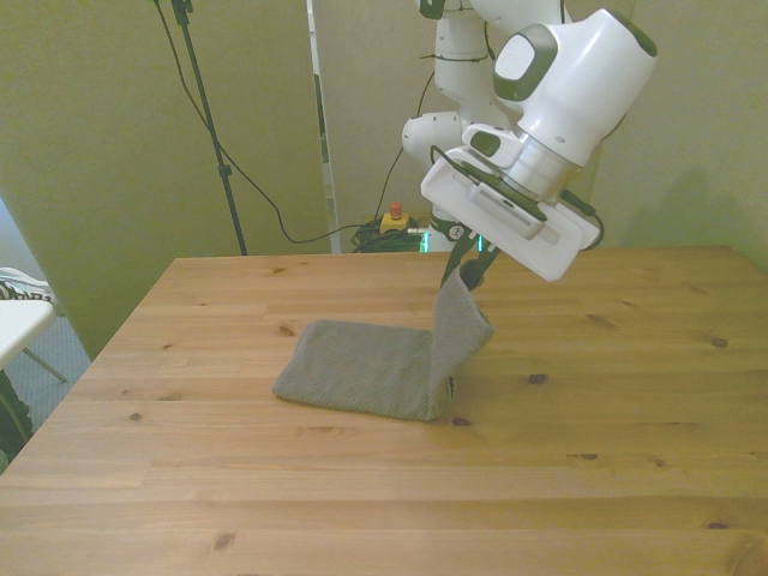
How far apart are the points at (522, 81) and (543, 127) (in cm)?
6.2
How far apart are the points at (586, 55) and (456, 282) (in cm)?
28.4
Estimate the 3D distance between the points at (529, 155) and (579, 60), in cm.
9.7
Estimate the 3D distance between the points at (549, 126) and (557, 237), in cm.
12.4
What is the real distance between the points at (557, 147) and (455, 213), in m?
0.14
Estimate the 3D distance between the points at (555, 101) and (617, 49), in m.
0.07
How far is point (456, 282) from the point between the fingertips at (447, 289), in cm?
2.5
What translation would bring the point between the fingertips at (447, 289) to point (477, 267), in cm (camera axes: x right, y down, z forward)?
3.2, -2.9, -3.8
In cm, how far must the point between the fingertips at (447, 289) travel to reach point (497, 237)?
10.6
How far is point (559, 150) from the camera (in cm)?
48.3
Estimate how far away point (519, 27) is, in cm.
67.0
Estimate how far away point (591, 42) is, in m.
0.45
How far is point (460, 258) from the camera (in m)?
0.60
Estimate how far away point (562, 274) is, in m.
0.55
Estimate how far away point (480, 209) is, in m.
0.56
